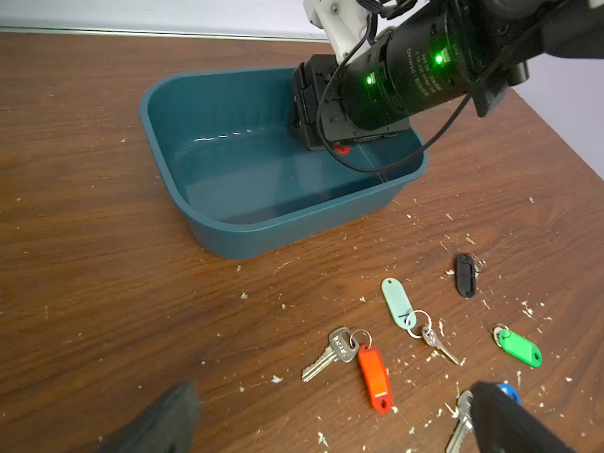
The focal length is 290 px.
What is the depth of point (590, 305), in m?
0.357
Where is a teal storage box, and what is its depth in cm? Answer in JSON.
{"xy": [257, 192], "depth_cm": 29.4}
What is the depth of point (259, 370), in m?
0.215
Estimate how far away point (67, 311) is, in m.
0.201
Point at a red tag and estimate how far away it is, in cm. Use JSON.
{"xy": [372, 365], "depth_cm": 23.2}
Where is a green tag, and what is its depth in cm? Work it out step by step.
Location: (517, 345)
Edge pixels: (493, 332), (542, 361)
Span in pixels = sqrt((542 - 493)^2 + (361 - 332)^2) = 57 px
Actual span: about 5.7 cm
Distance from the camera = focal length * actual span / span in pixels = 290 * 5.7 / 57 = 29.0 cm
